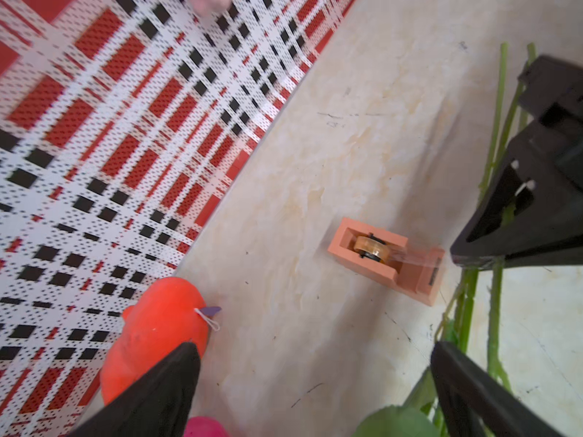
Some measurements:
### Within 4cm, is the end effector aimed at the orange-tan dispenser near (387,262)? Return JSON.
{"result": false}

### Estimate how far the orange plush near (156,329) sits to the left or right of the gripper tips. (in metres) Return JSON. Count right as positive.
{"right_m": -0.192}

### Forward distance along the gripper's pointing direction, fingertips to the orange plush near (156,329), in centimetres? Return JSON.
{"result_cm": 14.8}

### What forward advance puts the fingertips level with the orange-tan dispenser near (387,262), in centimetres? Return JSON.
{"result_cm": 14.8}

